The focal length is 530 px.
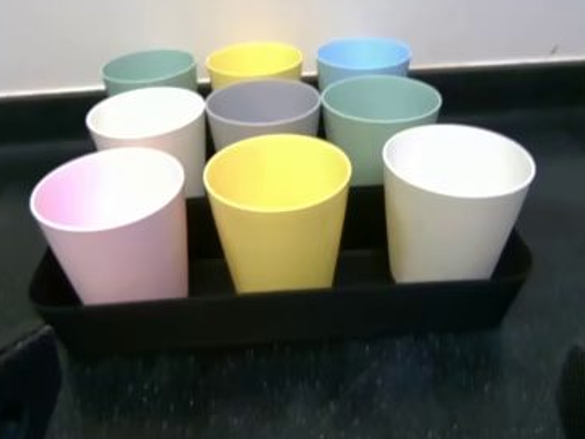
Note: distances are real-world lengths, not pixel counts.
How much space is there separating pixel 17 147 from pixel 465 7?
1.466ft

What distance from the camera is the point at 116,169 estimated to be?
0.990ft

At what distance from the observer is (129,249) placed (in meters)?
0.25

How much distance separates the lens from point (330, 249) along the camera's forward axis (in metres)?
0.28

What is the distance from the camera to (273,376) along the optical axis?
27.6cm

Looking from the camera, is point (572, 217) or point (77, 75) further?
point (77, 75)

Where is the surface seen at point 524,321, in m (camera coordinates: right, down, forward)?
(0.132, 0.058, 0.303)

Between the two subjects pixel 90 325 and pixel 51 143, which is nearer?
pixel 90 325

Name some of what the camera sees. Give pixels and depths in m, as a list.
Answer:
- black tray (278, 319): 0.282 m

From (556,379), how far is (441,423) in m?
0.07

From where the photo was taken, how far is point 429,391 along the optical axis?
0.27m

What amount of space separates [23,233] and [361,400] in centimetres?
27.6

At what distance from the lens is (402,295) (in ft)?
0.91

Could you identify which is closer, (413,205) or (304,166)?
(413,205)

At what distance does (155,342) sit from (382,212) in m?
0.16

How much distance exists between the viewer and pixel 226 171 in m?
0.30

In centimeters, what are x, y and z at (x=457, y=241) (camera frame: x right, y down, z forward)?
(8.5, 1.1, 27.2)

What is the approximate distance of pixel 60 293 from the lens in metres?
0.30
